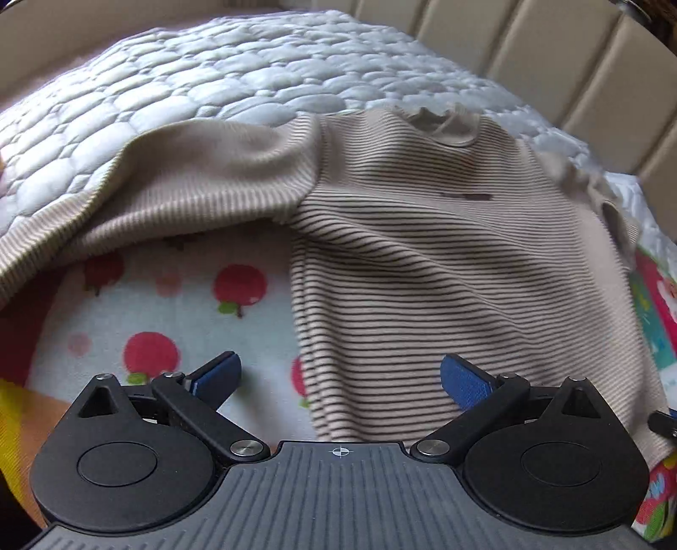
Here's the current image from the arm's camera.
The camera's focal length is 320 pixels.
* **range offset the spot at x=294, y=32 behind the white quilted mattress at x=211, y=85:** 5.7in
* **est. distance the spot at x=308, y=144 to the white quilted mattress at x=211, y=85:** 7.9in
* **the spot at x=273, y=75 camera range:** 12.6in
